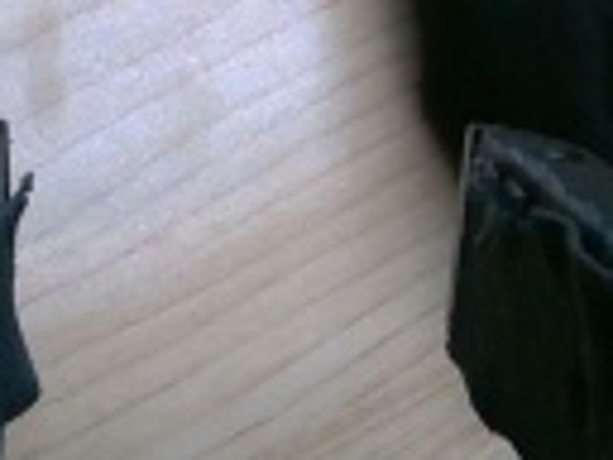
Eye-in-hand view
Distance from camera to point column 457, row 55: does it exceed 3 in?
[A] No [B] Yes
B

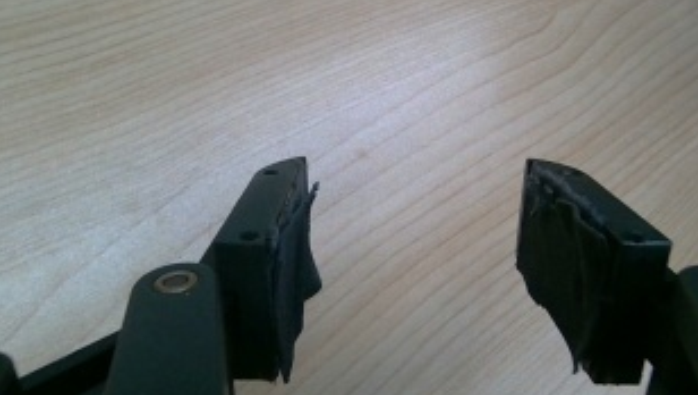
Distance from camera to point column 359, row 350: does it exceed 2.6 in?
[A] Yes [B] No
A

